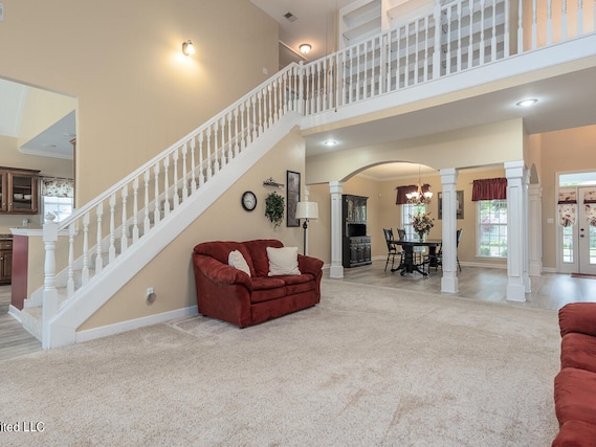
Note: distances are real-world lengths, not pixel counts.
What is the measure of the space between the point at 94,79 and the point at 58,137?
87.9 inches

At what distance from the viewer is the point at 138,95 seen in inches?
168

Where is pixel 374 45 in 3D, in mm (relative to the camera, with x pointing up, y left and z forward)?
(2683, -1146, 4879)

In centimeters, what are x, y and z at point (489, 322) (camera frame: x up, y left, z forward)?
(-111, -213, 365)

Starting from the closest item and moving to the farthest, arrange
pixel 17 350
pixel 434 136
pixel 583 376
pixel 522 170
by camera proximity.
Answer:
pixel 583 376, pixel 17 350, pixel 522 170, pixel 434 136

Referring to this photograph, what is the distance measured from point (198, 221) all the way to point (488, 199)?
788 centimetres

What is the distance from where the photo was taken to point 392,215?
412 inches

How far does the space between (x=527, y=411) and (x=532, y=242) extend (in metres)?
7.05

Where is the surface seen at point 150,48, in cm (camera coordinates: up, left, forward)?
(242, 205, 440)

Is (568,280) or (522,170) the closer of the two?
(522,170)

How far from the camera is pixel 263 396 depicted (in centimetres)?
203

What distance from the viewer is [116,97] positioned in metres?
4.03

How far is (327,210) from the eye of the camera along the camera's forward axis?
8494 mm

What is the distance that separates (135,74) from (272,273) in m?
3.22

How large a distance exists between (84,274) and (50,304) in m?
0.34

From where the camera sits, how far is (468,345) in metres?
2.94

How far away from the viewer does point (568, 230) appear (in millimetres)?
7705

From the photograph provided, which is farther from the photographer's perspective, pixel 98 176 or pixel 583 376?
pixel 98 176

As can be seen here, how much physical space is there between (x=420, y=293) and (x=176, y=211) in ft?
12.7

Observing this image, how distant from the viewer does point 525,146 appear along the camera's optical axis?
4.96m

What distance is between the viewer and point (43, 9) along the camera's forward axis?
3.44 meters

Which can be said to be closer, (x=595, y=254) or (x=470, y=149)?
(x=470, y=149)

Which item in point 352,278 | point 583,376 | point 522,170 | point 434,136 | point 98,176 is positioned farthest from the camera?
point 352,278
